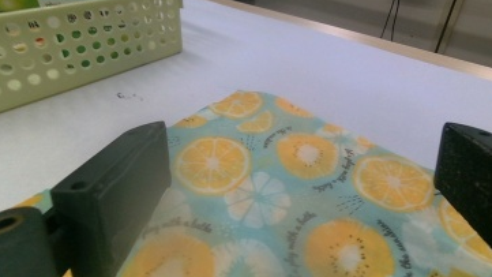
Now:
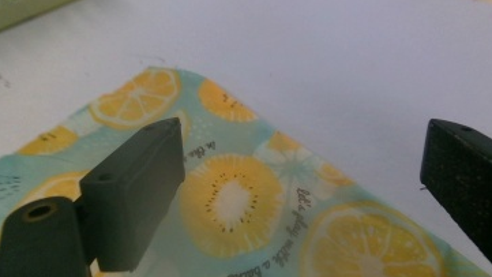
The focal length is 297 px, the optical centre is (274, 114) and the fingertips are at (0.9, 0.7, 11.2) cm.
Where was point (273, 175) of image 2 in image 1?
[329, 142]
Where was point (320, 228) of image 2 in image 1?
[362, 165]
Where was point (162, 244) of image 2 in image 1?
[271, 171]
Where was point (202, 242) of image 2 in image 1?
[294, 171]
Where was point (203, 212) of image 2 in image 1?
[292, 157]
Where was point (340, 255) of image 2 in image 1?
[374, 176]
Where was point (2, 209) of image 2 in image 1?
[173, 152]
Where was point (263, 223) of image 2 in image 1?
[328, 163]
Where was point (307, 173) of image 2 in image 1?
[349, 142]
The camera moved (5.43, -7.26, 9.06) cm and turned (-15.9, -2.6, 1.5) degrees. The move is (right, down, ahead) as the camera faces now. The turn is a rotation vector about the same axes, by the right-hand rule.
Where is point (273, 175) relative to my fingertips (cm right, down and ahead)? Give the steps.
Same point in image 1: (329, 142)
Lens distortion: small
With the camera's turn undone = (329, 142) rotated by (15.9, 2.6, -1.5) degrees = (344, 57)
Parallax in y = 57 - 175 = -118 px
Pixels from centre = 57 - 114 = -57 px
Depth = (focal length × move down - pixels from centre × move ahead) / parallax = (297 × (-7.26) - (-57) × 9.06) / (-118) = (-2156.22 - (-516.42)) / (-118) = -1639.8 / (-118) = 13.9 cm
Right of the camera = (x - centre x) × depth / focal length = (273 - 274) × 13.9 / 297 = 0.0 cm
Down from the camera = (y - centre y) × depth / focal length = (175 - 114) × 13.9 / 297 = 2.9 cm
From the fingertips = (right, down, depth) - fingertips = (0.0, 2.9, 13.9) - (0.9, 0.7, 11.2) = (-0.9, 2.2, 2.7) cm
Between the fingers? no
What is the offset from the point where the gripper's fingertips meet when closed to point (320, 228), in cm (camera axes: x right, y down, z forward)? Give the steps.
Same point in image 1: (362, 165)
Lens distortion: small
With the camera's turn undone = (362, 165) rotated by (15.9, 2.6, -1.5) degrees = (376, 80)
Parallax in y = 80 - 228 = -148 px
Pixels from centre = 80 - 114 = -34 px
Depth = (focal length × move down - pixels from centre × move ahead) / parallax = (297 × (-7.26) - (-34) × 9.06) / (-148) = (-2156.22 - (-308.04)) / (-148) = -1848.18 / (-148) = 12.5 cm
Right of the camera = (x - centre x) × depth / focal length = (320 - 274) × 12.5 / 297 = 1.9 cm
Down from the camera = (y - centre y) × depth / focal length = (228 - 114) × 12.5 / 297 = 4.8 cm
From the fingertips = (right, down, depth) - fingertips = (1.9, 4.8, 12.5) - (0.9, 0.7, 11.2) = (1.0, 4.1, 1.3) cm
Between the fingers? no
